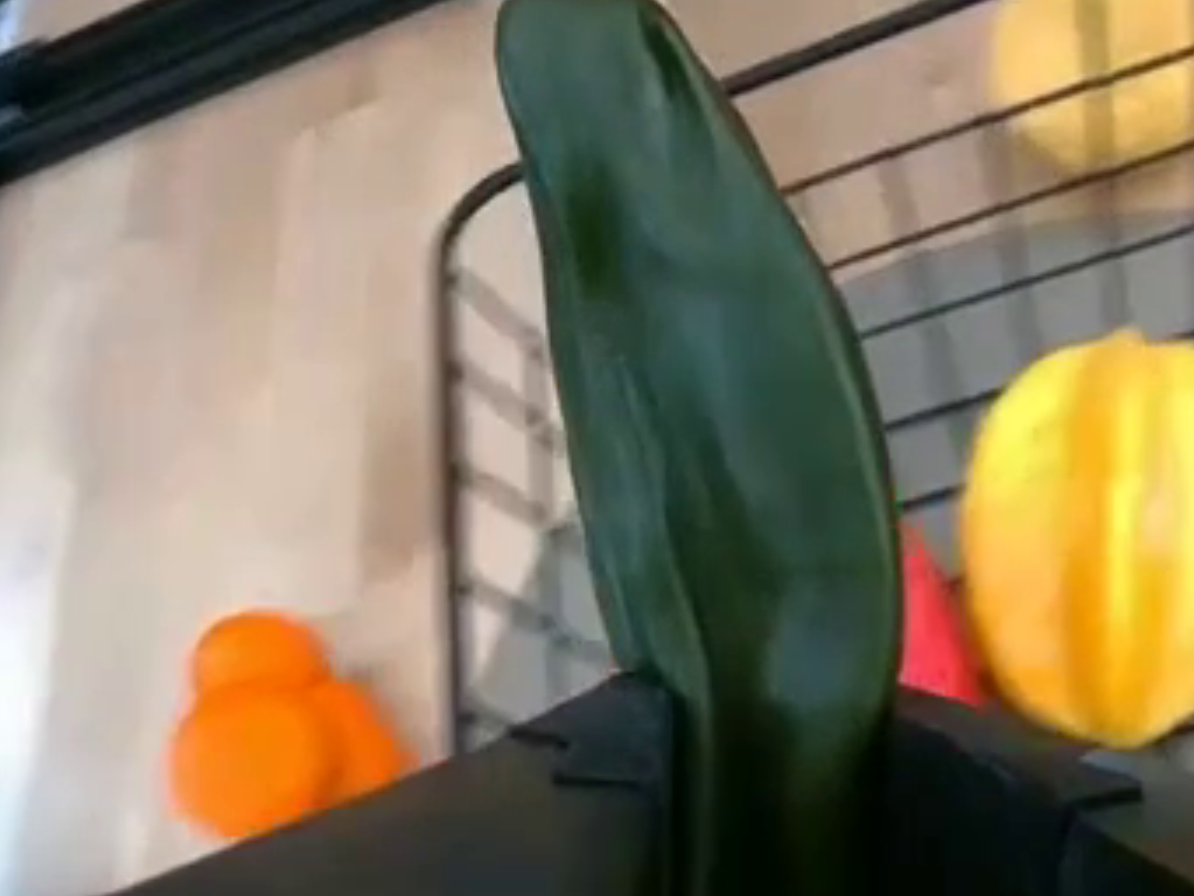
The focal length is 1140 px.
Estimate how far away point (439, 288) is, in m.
0.27
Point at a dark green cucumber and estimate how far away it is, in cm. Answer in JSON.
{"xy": [723, 435], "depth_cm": 9.5}
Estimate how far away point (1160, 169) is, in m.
0.37
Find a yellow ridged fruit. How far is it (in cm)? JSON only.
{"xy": [1129, 491], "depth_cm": 25.4}
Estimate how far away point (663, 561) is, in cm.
9.6
